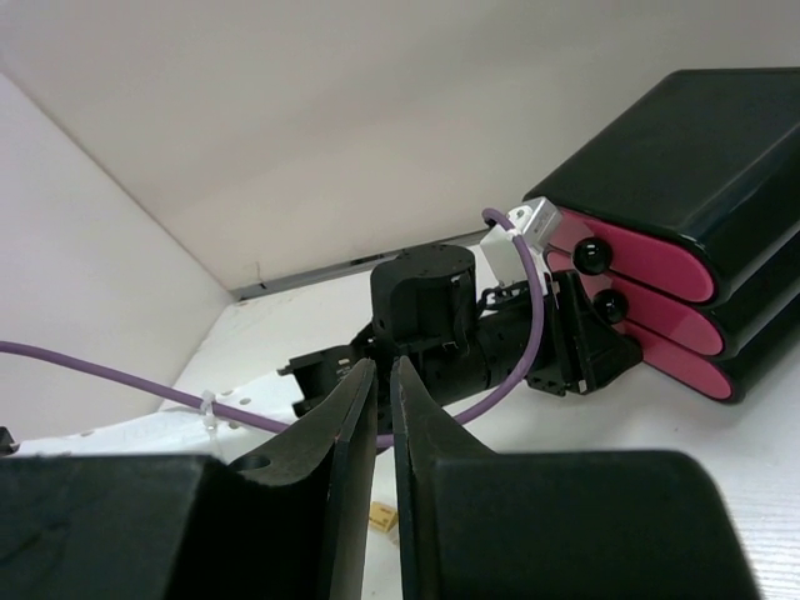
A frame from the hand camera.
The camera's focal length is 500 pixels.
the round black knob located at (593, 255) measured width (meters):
0.028
